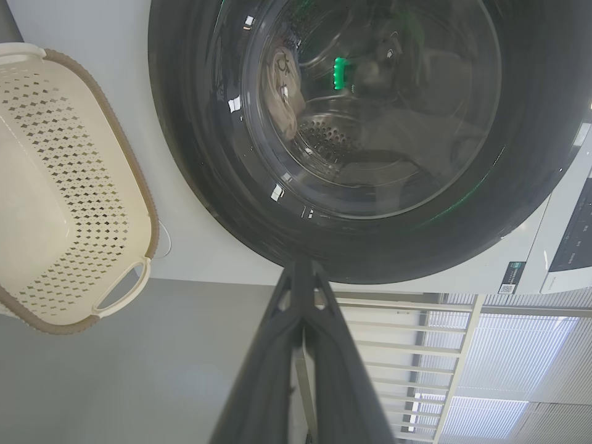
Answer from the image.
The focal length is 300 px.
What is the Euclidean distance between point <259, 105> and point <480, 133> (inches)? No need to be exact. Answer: Just about 11 in.
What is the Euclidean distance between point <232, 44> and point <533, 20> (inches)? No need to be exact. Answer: Just about 12 in.
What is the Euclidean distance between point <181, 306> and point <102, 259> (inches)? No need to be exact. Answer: Just about 14 in.
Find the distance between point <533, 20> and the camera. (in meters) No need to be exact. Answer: Roughly 0.25 m.
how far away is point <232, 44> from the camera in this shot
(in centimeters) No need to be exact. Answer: Estimated at 32 cm.
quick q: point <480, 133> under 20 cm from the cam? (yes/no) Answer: No
